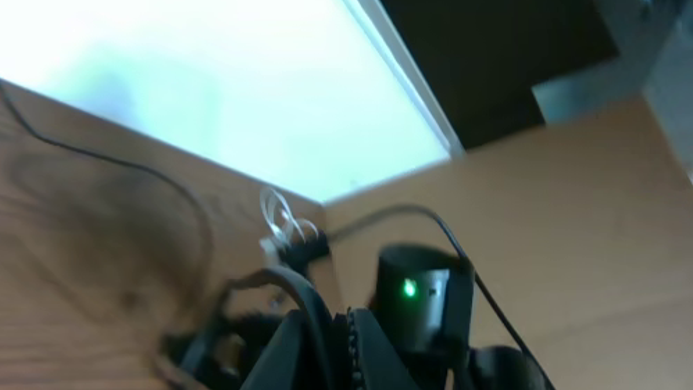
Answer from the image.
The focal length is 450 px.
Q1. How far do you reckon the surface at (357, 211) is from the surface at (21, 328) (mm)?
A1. Roughly 814 millimetres

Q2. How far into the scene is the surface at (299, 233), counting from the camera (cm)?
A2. Roughly 102 centimetres

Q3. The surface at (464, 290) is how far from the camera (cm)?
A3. Roughly 29 centimetres

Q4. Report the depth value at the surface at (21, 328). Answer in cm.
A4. Roughly 41 centimetres

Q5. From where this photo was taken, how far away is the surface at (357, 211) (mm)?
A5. Roughly 1152 millimetres

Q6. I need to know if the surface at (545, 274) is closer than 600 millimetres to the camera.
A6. No

